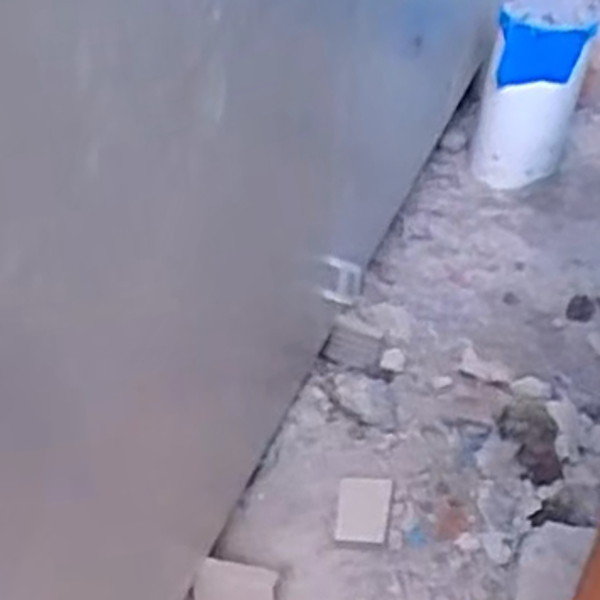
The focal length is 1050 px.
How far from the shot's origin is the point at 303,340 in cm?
70.7

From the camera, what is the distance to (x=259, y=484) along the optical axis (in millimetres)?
640

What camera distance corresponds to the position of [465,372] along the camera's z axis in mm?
752

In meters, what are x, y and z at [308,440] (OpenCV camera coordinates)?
(0.005, 0.088, 0.665)

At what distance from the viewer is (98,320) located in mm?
591

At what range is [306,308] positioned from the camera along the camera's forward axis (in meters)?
0.696

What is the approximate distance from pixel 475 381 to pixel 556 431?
82 mm

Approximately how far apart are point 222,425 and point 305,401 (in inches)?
2.39

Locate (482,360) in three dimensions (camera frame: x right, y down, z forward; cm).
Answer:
(12.9, 4.4, 77.0)

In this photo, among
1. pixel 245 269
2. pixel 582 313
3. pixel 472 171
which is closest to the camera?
pixel 245 269

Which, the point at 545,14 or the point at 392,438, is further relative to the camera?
the point at 545,14

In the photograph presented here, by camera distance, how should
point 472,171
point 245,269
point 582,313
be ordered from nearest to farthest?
point 245,269
point 582,313
point 472,171

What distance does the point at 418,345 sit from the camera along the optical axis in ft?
2.566

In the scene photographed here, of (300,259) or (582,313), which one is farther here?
(582,313)

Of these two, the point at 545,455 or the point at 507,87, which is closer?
the point at 545,455

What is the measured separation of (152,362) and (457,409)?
207 mm

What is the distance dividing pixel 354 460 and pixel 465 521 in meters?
0.078

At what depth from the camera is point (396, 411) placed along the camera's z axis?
0.704m

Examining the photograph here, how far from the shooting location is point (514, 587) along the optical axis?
0.592 m

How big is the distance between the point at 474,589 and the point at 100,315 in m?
0.256

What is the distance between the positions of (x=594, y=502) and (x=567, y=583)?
75 mm

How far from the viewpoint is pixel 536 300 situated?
2.787 ft

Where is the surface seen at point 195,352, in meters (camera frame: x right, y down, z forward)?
(-0.064, 0.032, 0.643)
